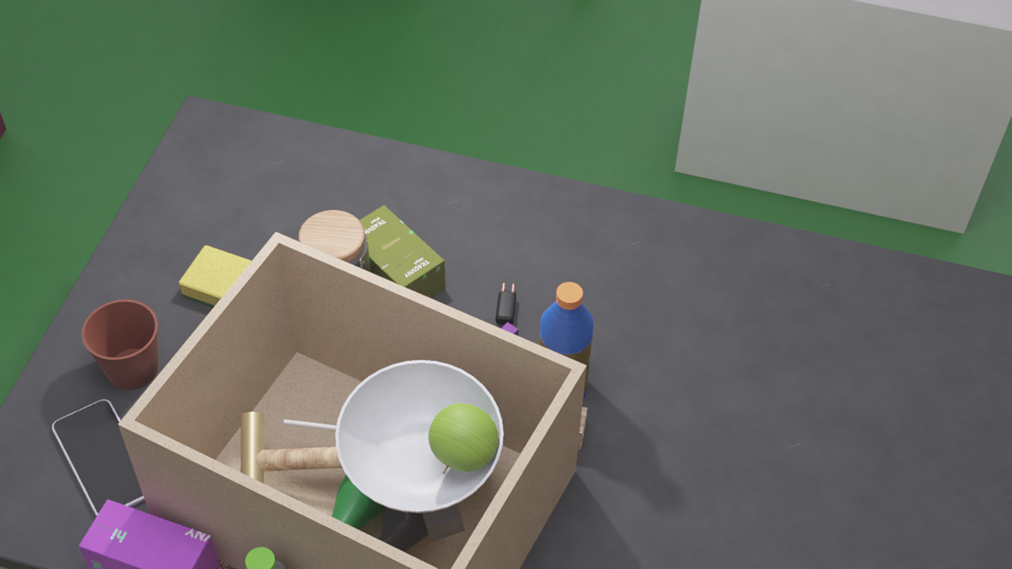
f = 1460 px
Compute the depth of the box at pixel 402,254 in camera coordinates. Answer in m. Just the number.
1.88
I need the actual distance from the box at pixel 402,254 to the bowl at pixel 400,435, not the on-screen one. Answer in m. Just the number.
0.33
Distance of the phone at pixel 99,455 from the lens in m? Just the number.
1.75
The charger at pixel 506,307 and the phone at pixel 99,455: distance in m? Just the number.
0.54
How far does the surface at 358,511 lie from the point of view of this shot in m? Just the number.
1.66
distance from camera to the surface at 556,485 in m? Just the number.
1.69
